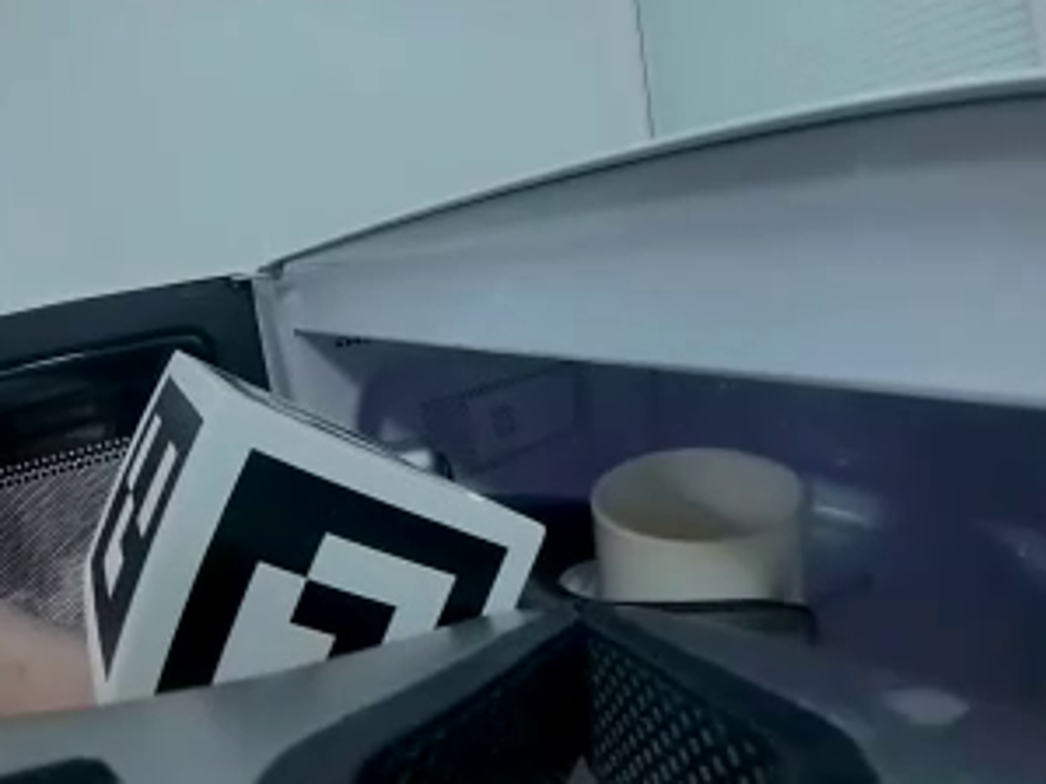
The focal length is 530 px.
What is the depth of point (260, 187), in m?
1.458
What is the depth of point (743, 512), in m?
0.213
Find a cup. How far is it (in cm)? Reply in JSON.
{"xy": [697, 519], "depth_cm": 22.2}
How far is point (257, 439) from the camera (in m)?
0.077
